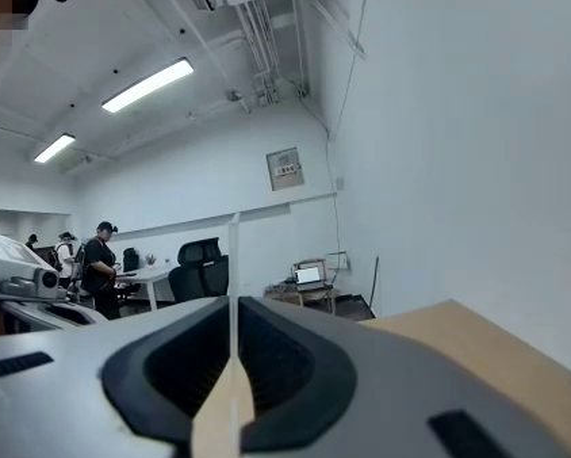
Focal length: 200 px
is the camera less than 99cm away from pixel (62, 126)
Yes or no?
no
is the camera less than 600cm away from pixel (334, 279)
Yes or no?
yes
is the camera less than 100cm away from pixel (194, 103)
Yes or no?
no
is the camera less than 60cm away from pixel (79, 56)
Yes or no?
no
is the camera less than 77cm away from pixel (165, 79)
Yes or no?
no
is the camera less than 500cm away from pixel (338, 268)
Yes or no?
yes
